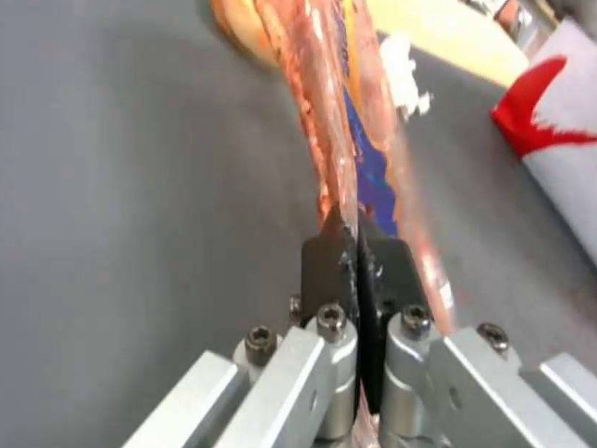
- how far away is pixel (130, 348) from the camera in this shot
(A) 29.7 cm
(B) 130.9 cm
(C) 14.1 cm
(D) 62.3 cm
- C
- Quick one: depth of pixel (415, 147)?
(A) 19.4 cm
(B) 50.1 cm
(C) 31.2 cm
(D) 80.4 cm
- C
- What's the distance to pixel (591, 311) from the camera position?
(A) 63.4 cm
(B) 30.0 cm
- B
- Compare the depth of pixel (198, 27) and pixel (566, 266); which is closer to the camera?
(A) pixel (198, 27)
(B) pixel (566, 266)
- A
